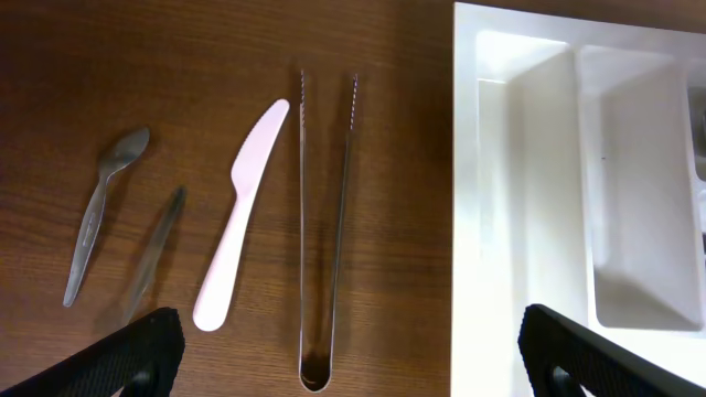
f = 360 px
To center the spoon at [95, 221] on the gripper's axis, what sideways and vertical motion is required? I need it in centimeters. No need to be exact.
Go 18 centimeters left and 5 centimeters down.
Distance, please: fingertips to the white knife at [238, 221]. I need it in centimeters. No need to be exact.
Around 18 centimeters, I'd say.
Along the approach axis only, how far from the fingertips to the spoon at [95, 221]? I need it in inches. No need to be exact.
6 inches in the pointing direction.
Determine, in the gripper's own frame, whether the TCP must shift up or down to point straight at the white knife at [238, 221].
It's down in the gripper's frame.
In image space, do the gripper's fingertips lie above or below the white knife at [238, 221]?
In the picture, the gripper's fingertips are below the white knife at [238, 221].
